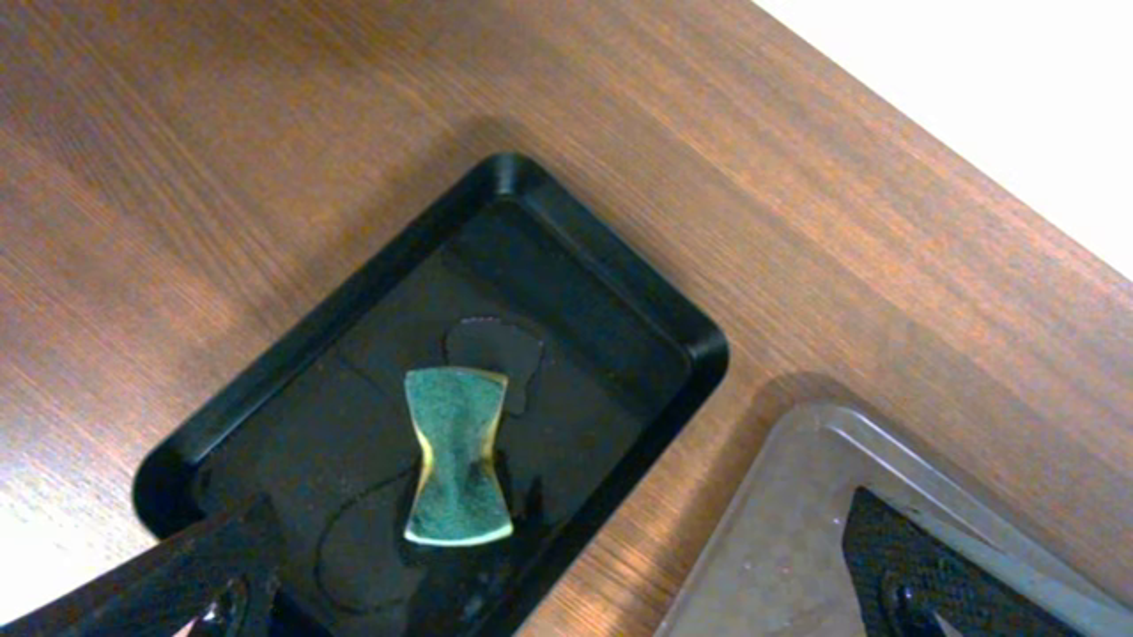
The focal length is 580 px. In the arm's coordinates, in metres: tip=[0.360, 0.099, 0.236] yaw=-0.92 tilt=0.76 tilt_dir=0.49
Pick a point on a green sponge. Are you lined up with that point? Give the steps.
Green sponge: pixel (457, 515)
Going straight down, the gripper lands at: (501, 499)
Gap right in the picture: about -0.022 m
Gap up in the picture: about -0.008 m
Picture right, in the arm's axes = (cos(yaw), sin(yaw)) = (cos(-0.92), sin(-0.92)) = (0.606, -0.796)
Picture up, in the arm's axes = (-sin(yaw), cos(yaw)) = (0.796, 0.606)
Move = gap right * picture right + gap up * picture up = -0.022 * (0.606, -0.796) + (-0.008) * (0.796, 0.606) = (-0.020, 0.013) m
Target = tip + move = (0.360, 0.099) + (-0.020, 0.013) = (0.340, 0.112) m
Distance to move = sqrt((-0.020)^2 + 0.013^2) = 0.024 m
Lined up (within 0.02 m)? 0.024 >= 0.02, so no
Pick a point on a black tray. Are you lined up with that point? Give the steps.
Black tray: pixel (505, 259)
Going straight down, the gripper lands at: (501, 499)
Gap right in the picture: about -0.003 m
Gap up in the picture: about 0.145 m
Picture right, in the arm's axes = (cos(yaw), sin(yaw)) = (cos(-0.92), sin(-0.92)) = (0.606, -0.796)
Picture up, in the arm's axes = (-sin(yaw), cos(yaw)) = (0.796, 0.606)
Move = gap right * picture right + gap up * picture up = -0.003 * (0.606, -0.796) + 0.145 * (0.796, 0.606) = (0.114, 0.090) m
Target = tip + move = (0.360, 0.099) + (0.114, 0.090) = (0.474, 0.189) m
Distance to move = sqrt(0.114^2 + 0.090^2) = 0.145 m
Lined up (within 0.02 m)? 0.145 >= 0.02, so no
